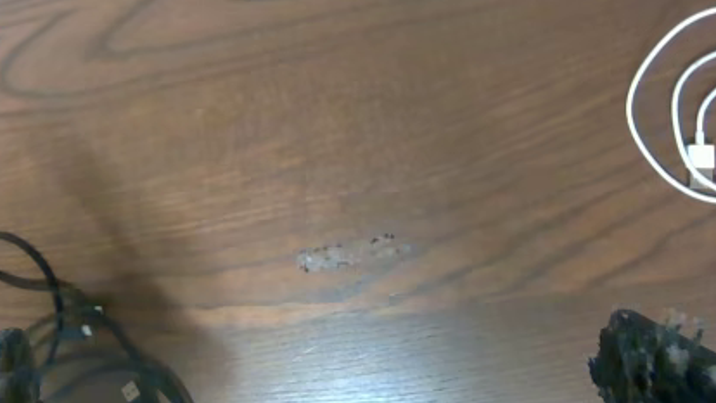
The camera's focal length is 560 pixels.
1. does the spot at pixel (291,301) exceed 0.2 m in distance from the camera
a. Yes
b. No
a
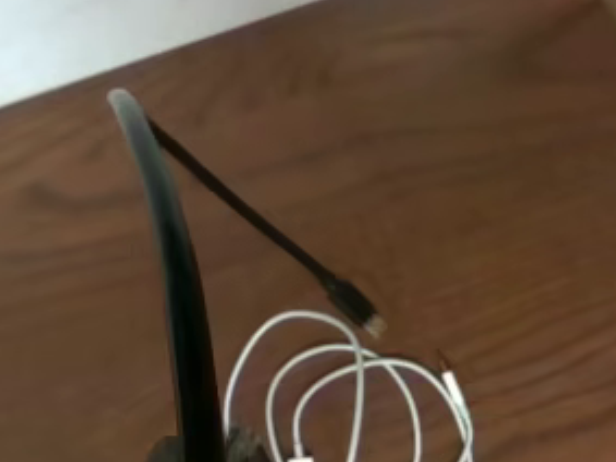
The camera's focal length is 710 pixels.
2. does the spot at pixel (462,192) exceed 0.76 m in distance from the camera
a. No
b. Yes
a
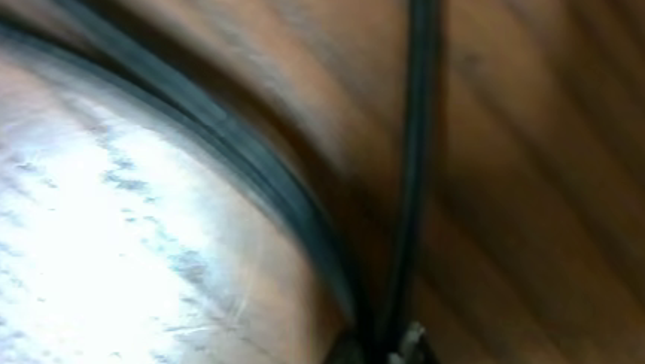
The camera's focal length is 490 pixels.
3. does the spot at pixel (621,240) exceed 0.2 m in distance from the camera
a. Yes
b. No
b
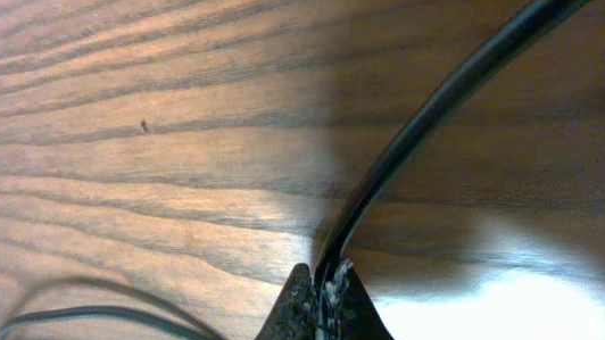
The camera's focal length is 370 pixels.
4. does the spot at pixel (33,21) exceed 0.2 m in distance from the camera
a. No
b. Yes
a
